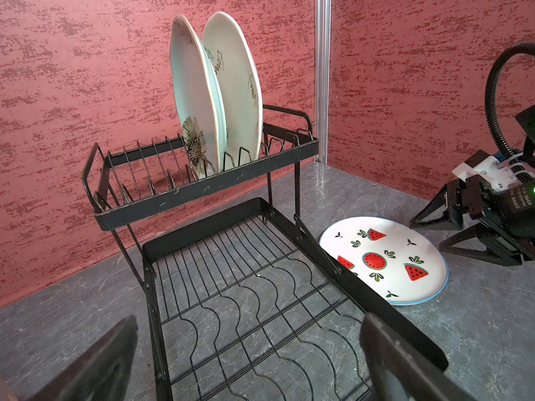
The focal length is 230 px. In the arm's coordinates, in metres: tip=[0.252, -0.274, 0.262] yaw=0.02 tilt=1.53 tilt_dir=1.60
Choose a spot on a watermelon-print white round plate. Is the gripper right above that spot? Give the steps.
Watermelon-print white round plate: at (394, 259)
Spot straight below the gripper: below the image
Offset right in the image ≈ 0.245 m
Offset up in the image ≈ 0.251 m
Image right, in the arm's axes = (cos(yaw), sin(yaw)) = (cos(0.02), sin(0.02)) = (1.000, 0.020)
Image up, in the arm's axes = (-sin(yaw), cos(yaw)) = (-0.020, 1.000)
Move = offset right × image right + offset up × image up = 0.245 × (1.000, 0.020) + 0.251 × (-0.020, 1.000) = (0.240, 0.256) m
New position = tip + move = (0.252, -0.274) + (0.240, 0.256) = (0.492, -0.018) m
Distance to move = √(0.240² + 0.256²) = 0.351 m
Lined up (within 0.02 m)? 0.351 ≥ 0.02, so no
